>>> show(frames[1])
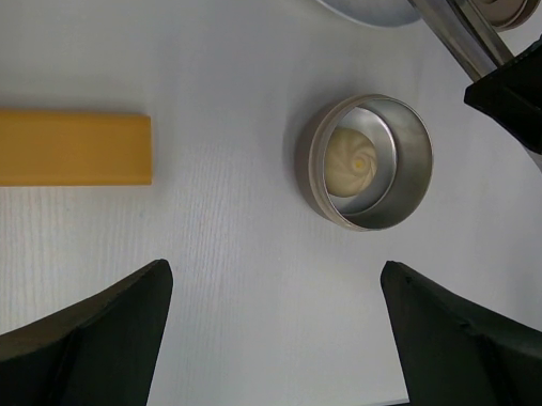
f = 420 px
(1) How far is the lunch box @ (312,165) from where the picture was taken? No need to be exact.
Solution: about 34 cm
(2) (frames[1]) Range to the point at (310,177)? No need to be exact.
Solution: about 35 cm
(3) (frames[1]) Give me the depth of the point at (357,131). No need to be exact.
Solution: about 36 cm
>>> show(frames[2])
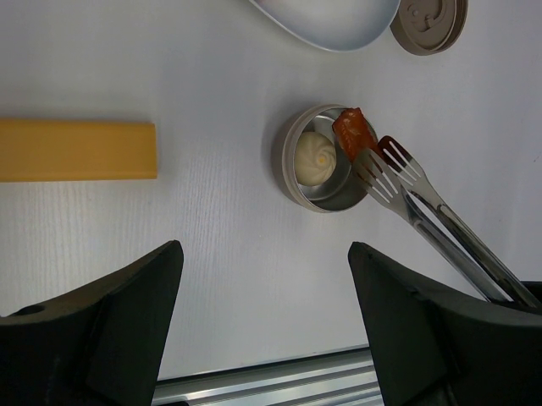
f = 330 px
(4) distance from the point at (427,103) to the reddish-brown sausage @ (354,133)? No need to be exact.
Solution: about 19 cm
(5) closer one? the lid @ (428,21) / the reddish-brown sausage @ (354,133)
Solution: the reddish-brown sausage
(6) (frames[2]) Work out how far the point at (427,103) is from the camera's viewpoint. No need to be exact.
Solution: about 45 cm
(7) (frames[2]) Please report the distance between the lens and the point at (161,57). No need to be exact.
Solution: about 31 cm
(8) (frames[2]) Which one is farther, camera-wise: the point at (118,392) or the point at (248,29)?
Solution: the point at (248,29)
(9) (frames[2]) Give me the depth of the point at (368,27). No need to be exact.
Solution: about 37 cm
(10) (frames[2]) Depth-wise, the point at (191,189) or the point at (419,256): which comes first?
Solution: the point at (191,189)
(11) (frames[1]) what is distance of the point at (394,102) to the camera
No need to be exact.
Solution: about 35 cm
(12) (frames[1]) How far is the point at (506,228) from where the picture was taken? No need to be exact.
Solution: about 47 cm
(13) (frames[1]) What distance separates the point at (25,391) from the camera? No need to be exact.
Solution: about 6 cm
